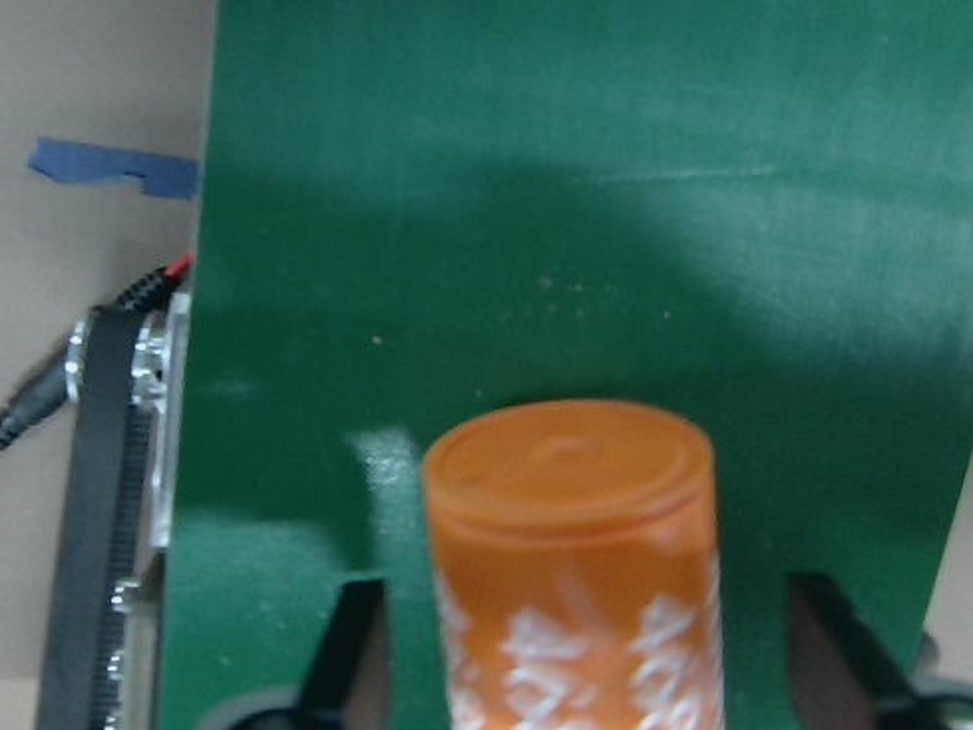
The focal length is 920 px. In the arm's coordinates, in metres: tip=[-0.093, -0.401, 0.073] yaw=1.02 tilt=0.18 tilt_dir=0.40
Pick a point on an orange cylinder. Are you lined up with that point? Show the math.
Orange cylinder: at (570, 510)
Spot straight below the gripper: (582, 620)
Offset right in the picture ~ -0.005 m
Offset up in the picture ~ 0.029 m
Picture right, in the arm's axes = (cos(yaw), sin(yaw)) = (cos(1.02), sin(1.02)) = (0.523, 0.852)
Picture up, in the arm's axes = (-sin(yaw), cos(yaw)) = (-0.852, 0.523)
Move = offset right * picture right + offset up * picture up = -0.005 * (0.523, 0.852) + 0.029 * (-0.852, 0.523) = (-0.027, 0.011) m
Goal = tip + move = (-0.093, -0.401) + (-0.027, 0.011) = (-0.120, -0.390) m
Length of the move = sqrt((-0.027)**2 + 0.011**2) = 0.029 m
Lined up (within 0.02 m)? 0.029 >= 0.02, so no
